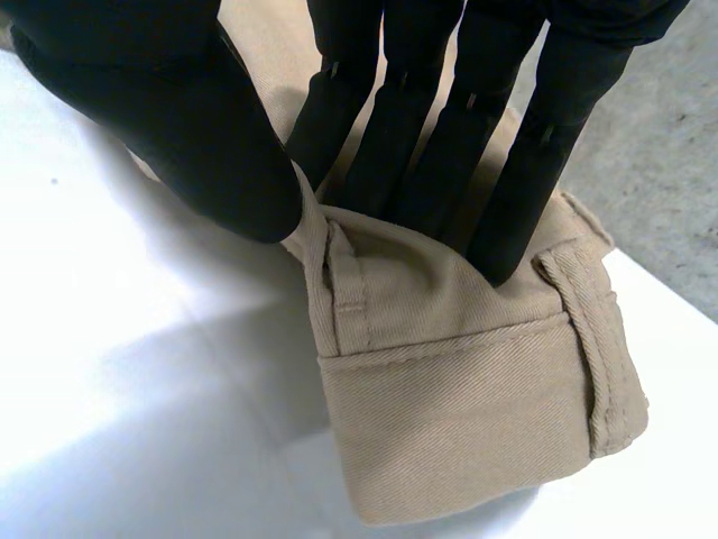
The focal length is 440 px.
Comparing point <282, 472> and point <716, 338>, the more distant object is point <716, 338>.
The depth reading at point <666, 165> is 50 centimetres.
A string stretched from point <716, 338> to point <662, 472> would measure 32 centimetres.
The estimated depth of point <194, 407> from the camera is 14 centimetres.
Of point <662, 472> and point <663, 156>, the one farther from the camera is point <663, 156>.
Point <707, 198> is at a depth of 48 centimetres.
